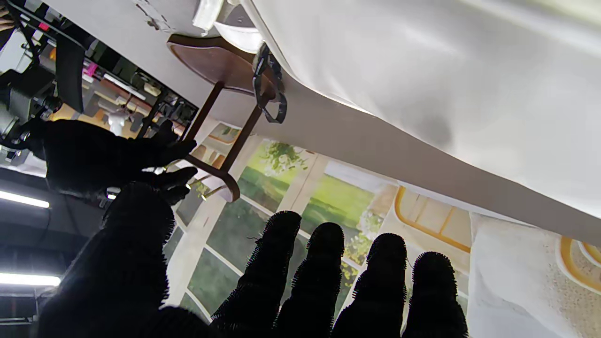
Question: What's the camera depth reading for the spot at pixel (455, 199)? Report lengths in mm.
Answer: 481 mm.

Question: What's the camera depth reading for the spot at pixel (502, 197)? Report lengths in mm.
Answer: 364 mm.

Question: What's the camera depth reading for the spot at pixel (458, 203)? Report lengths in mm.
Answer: 513 mm.

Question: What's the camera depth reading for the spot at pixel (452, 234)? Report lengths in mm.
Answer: 525 mm.

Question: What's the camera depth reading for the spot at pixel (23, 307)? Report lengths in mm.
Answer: 2336 mm.

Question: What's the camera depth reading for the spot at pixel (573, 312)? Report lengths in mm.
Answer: 387 mm.

